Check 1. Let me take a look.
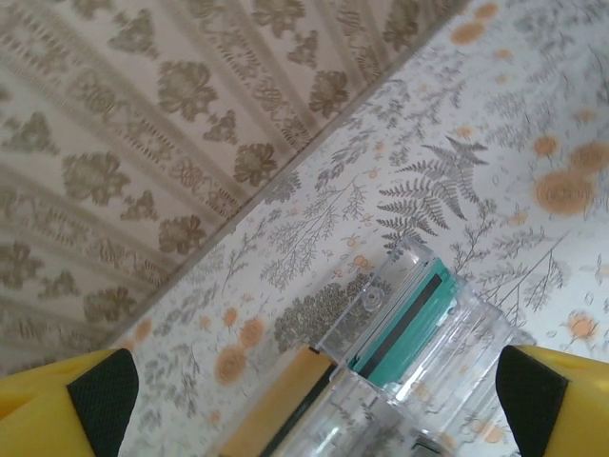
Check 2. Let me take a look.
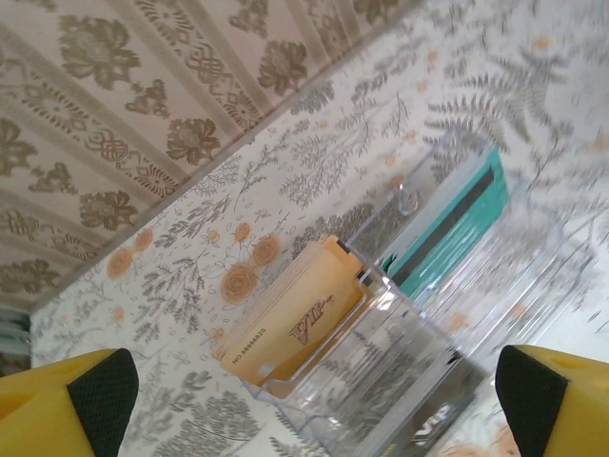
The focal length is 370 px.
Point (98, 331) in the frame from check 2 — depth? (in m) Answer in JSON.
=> {"value_m": 0.414}
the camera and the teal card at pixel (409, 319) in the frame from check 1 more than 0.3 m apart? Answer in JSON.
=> {"value": false}
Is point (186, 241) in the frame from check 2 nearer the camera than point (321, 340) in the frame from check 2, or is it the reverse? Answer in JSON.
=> {"value": "point (321, 340) in the frame from check 2"}
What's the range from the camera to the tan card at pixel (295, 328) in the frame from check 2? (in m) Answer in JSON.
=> {"value_m": 0.208}
